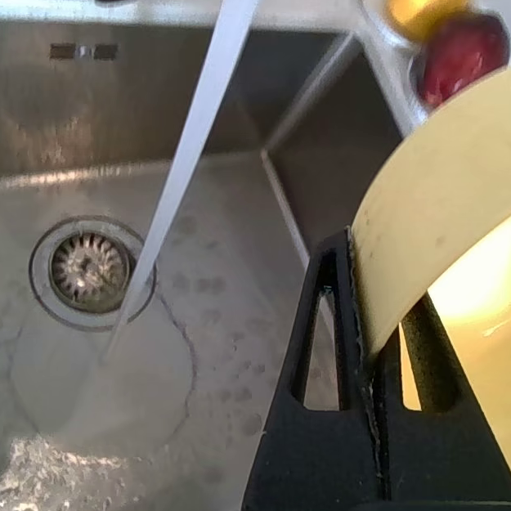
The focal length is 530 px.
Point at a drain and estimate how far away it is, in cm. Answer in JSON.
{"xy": [84, 253], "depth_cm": 51.1}
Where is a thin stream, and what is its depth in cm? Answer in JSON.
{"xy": [200, 113], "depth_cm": 23.1}
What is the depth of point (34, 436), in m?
0.440
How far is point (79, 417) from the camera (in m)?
0.461
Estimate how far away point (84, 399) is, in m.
0.468
